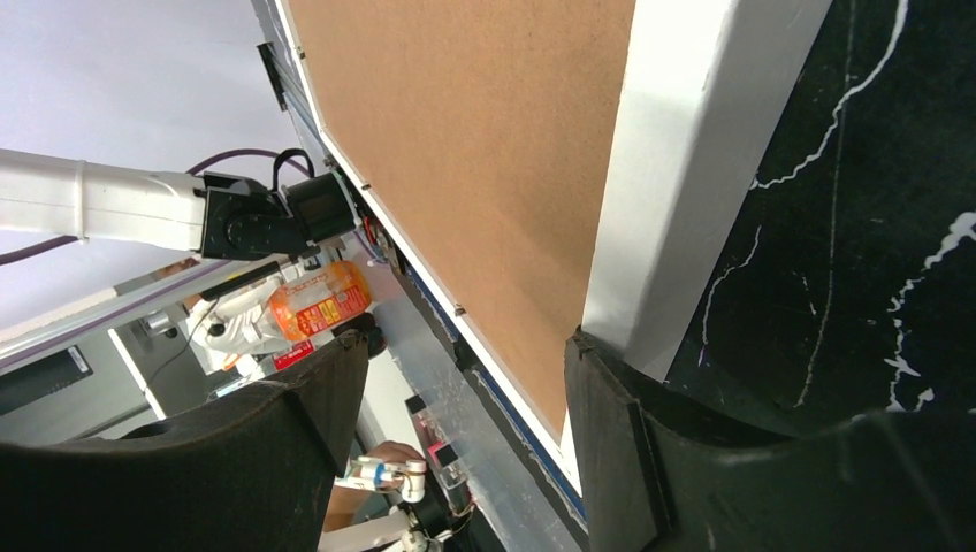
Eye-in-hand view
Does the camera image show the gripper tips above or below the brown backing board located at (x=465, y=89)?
below
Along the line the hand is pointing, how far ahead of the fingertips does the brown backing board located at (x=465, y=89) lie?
67 millimeters
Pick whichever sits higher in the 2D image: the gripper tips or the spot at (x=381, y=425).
the gripper tips
